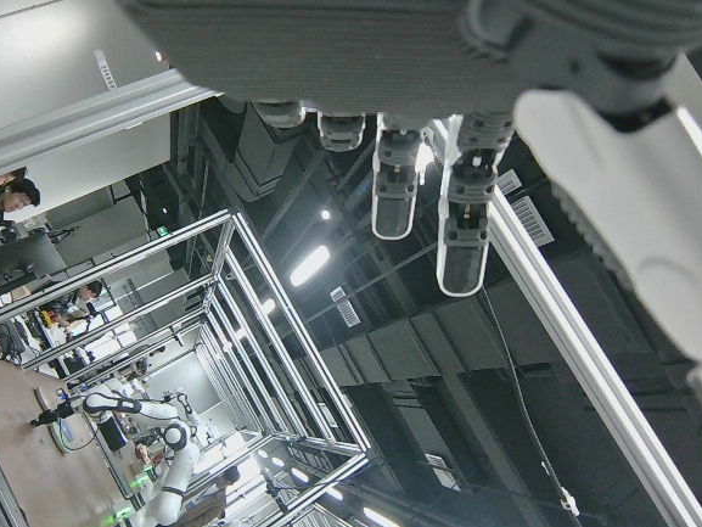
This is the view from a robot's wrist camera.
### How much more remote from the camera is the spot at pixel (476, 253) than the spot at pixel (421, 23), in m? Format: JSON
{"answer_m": 0.146}

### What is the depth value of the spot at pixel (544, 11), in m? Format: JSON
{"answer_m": 0.068}

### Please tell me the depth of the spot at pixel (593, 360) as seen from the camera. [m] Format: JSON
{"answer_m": 0.820}

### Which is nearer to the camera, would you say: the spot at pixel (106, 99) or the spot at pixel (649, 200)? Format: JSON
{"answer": "spot at pixel (649, 200)"}

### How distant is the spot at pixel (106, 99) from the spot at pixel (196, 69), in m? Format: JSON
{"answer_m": 0.526}

